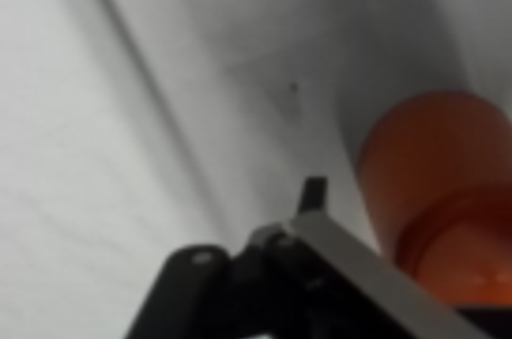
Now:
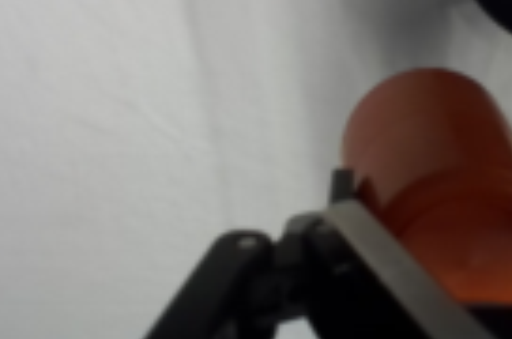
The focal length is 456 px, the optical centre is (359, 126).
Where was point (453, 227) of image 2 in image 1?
moved
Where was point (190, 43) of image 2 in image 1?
hidden
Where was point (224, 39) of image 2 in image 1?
hidden
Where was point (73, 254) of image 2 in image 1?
out of view
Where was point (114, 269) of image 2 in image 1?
out of view
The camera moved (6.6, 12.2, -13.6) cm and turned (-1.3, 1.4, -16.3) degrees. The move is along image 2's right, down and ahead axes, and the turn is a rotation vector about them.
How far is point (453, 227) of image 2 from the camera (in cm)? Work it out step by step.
Same point in image 1: it moved, so can't triangulate
Depth by eye: about 12.4 cm
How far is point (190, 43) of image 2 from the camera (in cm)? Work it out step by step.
Same point in image 1: hidden, so can't triangulate
Depth by eye: about 36.6 cm
